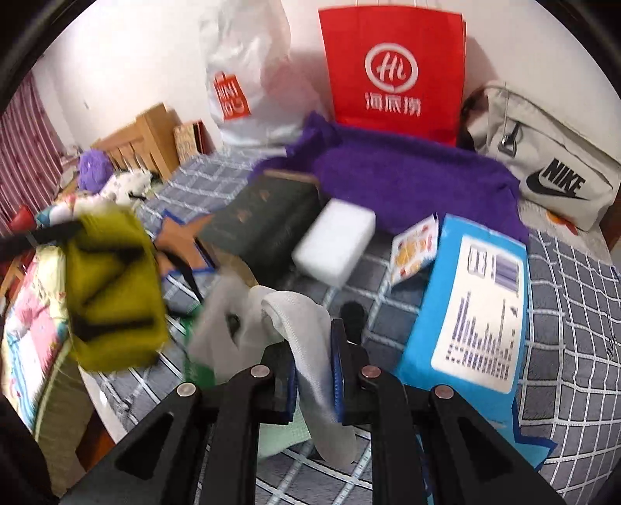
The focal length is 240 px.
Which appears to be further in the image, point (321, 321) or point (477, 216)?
point (477, 216)

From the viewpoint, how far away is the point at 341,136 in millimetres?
391

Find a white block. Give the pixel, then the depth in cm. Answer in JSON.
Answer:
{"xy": [334, 241], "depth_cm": 21.7}

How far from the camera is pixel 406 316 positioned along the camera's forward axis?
201 millimetres

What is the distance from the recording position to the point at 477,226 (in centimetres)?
17.5

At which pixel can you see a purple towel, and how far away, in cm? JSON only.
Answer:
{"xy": [411, 183], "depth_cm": 30.8}

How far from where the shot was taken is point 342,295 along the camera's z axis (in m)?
0.221

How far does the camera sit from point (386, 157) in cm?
35.6

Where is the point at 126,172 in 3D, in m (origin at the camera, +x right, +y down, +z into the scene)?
(-1.165, -0.565, 1.046)

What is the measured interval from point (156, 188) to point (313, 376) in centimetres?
119.5

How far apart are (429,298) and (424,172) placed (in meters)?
0.254

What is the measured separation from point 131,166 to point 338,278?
1.500m

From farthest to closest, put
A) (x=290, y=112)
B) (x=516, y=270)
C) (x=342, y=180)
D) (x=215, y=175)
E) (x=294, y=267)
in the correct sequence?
(x=215, y=175) > (x=290, y=112) > (x=342, y=180) > (x=294, y=267) > (x=516, y=270)

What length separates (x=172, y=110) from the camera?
0.664 meters

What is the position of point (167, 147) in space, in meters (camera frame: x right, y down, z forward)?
(-0.584, -0.460, 0.724)

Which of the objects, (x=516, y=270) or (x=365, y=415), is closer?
(x=365, y=415)

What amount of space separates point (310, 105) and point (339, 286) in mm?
352

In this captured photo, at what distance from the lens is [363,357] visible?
0.088 m

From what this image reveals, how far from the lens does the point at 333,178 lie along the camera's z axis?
33.6 cm
